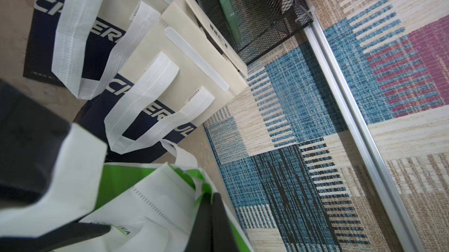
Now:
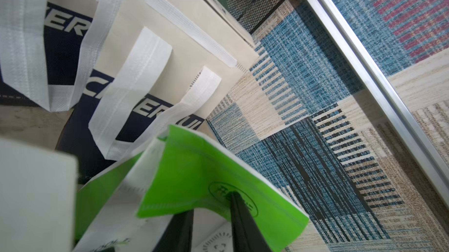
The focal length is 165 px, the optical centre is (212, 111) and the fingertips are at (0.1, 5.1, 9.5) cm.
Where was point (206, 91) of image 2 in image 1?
[201, 106]
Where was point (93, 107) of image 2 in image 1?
[111, 106]
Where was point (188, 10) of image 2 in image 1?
[196, 45]
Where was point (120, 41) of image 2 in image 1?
[142, 57]
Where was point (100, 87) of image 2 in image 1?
[119, 87]
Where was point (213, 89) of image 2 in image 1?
[207, 104]
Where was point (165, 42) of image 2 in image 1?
[174, 64]
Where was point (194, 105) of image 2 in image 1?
[190, 116]
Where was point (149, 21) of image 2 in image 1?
[166, 48]
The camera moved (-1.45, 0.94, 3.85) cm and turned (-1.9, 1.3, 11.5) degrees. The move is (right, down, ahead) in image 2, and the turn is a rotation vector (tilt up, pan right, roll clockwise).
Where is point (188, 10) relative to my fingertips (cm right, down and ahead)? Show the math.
Match in image 1: (196, 45)
Lens distortion: small
Corrected for the turn = (196, 45) rotated by (1.9, -1.3, -11.5) degrees = (178, 43)
Parallax in y = 43 − 10 = 33 px
Pixels from centre = 43 − 111 = -68 px
Depth = (focal length × move down − pixels from centre × move ahead) ÷ parallax = (165 × 0.94 − (-68) × 3.85) ÷ 33 = (155.1 − (-261.8)) ÷ 33 = 416.9 ÷ 33 = 12.6 cm
Right of the camera ≈ -1.8 cm
Down from the camera ≈ -7.1 cm
From the fingertips = (right, down, depth) − fingertips = (-1.8, -7.1, 12.6) − (0.1, 5.1, 9.5) = (-1.9, -12.2, 3.1) cm
Would closing now pinch that exact spot? no
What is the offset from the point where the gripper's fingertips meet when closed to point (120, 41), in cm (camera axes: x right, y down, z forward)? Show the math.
Match in image 1: (142, 57)
Lens distortion: small
Corrected for the turn = (142, 57) rotated by (1.9, -1.3, -11.5) degrees = (127, 66)
Parallax in y = 66 − 41 = 25 px
Pixels from centre = 66 − 111 = -45 px
Depth = (focal length × move down − pixels from centre × move ahead) ÷ parallax = (165 × 0.94 − (-45) × 3.85) ÷ 25 = (155.1 − (-173.25)) ÷ 25 = 328.35 ÷ 25 = 13.1 cm
Right of the camera ≈ -7.3 cm
Down from the camera ≈ -5.2 cm
From the fingertips = (right, down, depth) − fingertips = (-7.3, -5.2, 13.1) − (0.1, 5.1, 9.5) = (-7.4, -10.3, 3.6) cm
Would closing now pinch that exact spot? no
